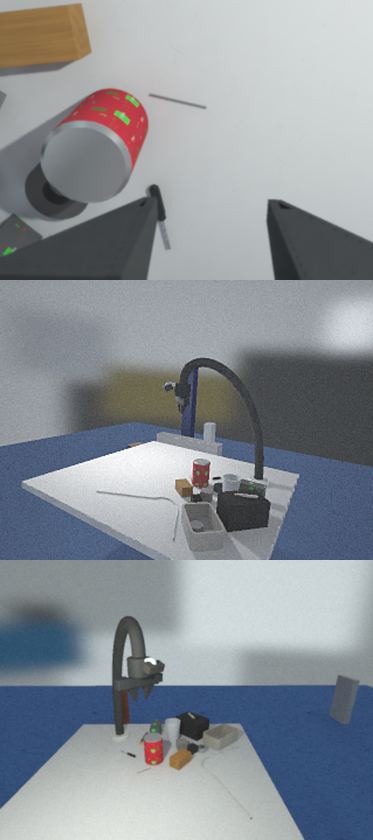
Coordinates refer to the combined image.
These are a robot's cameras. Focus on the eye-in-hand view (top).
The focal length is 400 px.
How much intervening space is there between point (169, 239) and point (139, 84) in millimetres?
190

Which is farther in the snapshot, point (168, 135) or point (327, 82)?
point (168, 135)

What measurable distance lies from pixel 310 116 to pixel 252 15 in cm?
12.2

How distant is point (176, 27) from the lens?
0.390 m

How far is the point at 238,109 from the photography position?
41.7 cm

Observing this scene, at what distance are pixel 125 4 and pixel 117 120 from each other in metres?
0.121

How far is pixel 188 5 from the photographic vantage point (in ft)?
1.251

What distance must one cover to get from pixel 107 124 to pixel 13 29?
126 millimetres

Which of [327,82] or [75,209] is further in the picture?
[75,209]

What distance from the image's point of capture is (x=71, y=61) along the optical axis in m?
0.407

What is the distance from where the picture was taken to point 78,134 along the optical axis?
1.039 ft

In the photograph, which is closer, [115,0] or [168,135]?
[115,0]

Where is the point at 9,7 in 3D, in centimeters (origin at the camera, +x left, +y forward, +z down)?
(16.9, 39.1, -12.7)

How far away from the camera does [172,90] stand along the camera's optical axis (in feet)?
1.355

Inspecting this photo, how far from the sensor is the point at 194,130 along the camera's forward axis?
428mm

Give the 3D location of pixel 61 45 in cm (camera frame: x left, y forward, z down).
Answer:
(11.0, 36.0, -8.4)

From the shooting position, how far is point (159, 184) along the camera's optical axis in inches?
17.89
